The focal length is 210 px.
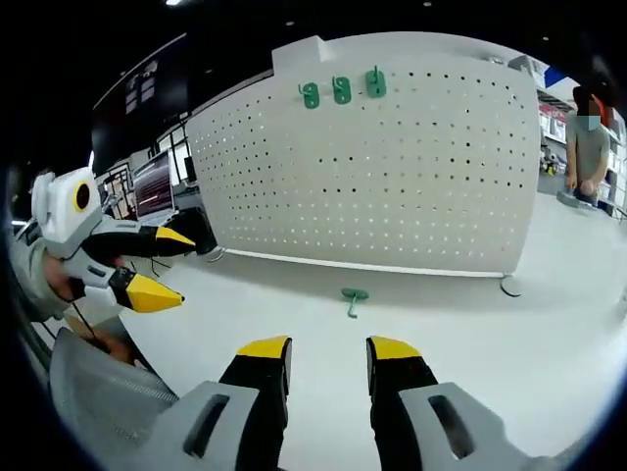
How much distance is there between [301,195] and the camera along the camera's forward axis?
0.363 m

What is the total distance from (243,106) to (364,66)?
0.230 metres

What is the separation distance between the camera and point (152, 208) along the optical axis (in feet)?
2.023

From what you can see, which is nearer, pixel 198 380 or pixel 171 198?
pixel 198 380

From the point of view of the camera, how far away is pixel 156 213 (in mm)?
616

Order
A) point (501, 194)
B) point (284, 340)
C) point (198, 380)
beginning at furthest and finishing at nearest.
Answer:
point (501, 194) > point (198, 380) > point (284, 340)

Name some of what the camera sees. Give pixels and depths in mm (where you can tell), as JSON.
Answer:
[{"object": "pegboard", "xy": [391, 166], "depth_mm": 284}, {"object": "white table", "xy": [549, 324]}]

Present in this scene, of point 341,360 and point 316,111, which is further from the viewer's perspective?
point 316,111

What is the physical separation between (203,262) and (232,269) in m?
0.127

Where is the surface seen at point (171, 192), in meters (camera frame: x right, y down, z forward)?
(-0.549, -0.173, 0.579)

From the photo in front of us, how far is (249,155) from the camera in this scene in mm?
358

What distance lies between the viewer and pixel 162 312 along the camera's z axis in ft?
1.063

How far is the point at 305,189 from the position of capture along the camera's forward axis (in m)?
0.354

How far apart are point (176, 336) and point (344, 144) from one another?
432mm

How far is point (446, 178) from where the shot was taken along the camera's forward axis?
0.260m

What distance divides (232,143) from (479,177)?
44.6 centimetres

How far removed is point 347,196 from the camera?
1.093 feet

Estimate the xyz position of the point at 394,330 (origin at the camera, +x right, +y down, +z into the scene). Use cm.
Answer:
(9.5, 12.3, 25.8)
